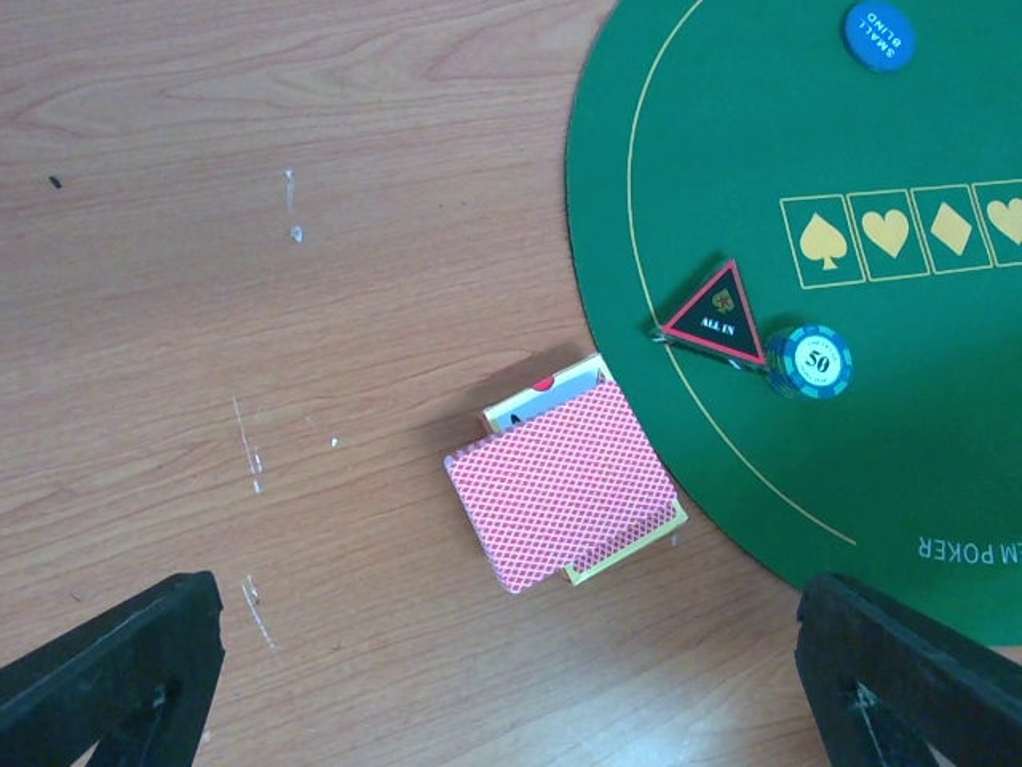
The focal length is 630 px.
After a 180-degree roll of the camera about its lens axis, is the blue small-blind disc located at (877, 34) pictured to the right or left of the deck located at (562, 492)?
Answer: left
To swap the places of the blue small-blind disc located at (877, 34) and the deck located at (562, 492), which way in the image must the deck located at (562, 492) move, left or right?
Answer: right
